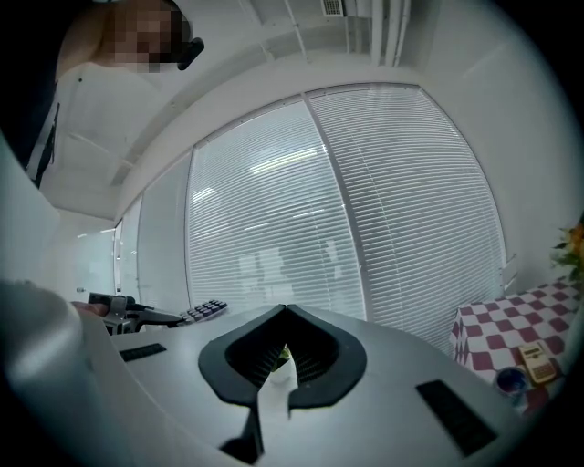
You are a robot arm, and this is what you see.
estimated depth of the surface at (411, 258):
49.7 cm.
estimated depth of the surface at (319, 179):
64.9 cm.
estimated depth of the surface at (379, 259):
53.6 cm.
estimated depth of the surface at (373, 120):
60.9 cm.
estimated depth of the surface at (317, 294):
58.1 cm.
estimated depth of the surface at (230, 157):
82.1 cm.
